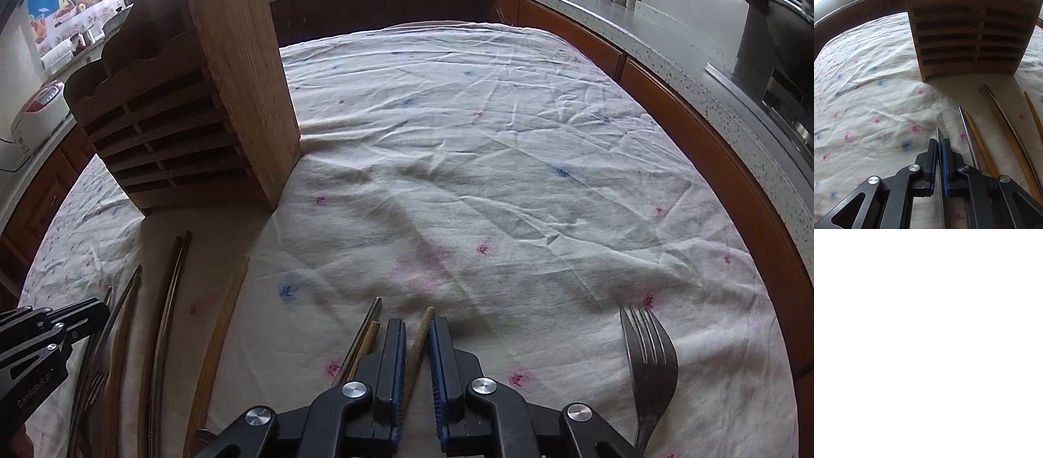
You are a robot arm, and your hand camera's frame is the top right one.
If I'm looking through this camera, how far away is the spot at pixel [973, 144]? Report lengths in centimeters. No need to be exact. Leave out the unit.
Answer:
12
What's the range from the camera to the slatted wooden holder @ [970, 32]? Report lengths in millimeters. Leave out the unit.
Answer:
111
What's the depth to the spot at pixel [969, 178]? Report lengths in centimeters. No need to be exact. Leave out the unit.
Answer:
7
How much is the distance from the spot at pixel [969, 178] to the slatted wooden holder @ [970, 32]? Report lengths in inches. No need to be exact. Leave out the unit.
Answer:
5
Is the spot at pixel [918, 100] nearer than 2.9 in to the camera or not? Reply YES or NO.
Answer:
NO
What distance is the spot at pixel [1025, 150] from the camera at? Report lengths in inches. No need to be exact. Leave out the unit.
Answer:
4
